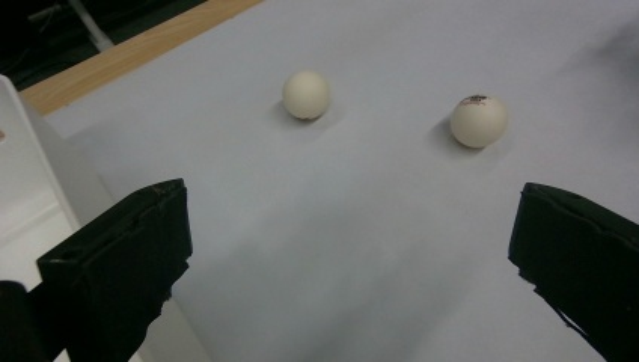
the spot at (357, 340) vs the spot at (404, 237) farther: The spot at (404, 237)
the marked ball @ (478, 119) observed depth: 233 millimeters
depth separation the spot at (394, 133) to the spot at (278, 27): 93 millimeters
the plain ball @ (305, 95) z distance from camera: 261 millimeters
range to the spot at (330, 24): 364 millimeters
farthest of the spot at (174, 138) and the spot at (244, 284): The spot at (174, 138)
